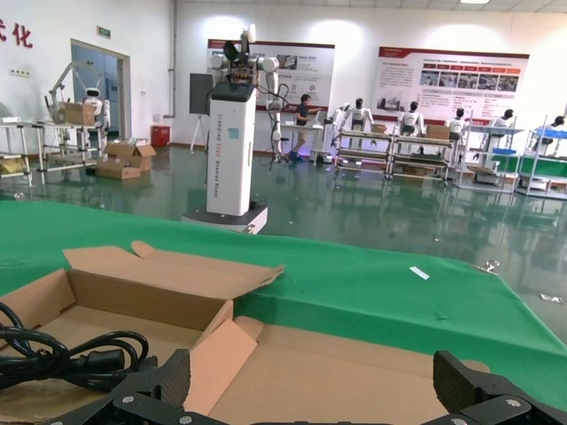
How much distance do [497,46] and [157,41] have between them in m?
6.15

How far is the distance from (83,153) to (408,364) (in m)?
5.71

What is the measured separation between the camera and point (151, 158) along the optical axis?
19.847 ft

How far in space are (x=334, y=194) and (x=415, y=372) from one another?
14.160ft

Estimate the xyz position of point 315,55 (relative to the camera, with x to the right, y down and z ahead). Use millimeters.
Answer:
(553, -2899, 6287)

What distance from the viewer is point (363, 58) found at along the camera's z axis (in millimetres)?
6237

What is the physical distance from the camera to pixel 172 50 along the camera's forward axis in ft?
22.80

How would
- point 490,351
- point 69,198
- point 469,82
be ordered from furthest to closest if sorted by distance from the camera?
1. point 469,82
2. point 69,198
3. point 490,351

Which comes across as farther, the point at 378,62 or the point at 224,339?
the point at 378,62

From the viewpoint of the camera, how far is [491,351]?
17.85 inches

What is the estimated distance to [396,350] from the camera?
44.8 centimetres

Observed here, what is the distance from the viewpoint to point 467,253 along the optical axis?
300.0cm

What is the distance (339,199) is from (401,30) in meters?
3.69

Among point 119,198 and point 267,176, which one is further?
point 267,176

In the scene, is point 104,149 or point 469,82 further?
point 469,82

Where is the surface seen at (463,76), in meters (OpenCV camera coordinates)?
(3.114, -2.412, 6.004)

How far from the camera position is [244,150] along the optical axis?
8.334 feet

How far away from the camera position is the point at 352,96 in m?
6.41

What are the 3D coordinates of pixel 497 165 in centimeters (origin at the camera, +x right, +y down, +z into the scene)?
(347.3, -81.1, 563.7)

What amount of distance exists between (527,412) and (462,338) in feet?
1.38

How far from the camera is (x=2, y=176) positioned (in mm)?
3927

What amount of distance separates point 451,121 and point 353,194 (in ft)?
8.43

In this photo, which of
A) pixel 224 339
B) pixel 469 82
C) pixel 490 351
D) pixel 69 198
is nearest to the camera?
pixel 224 339
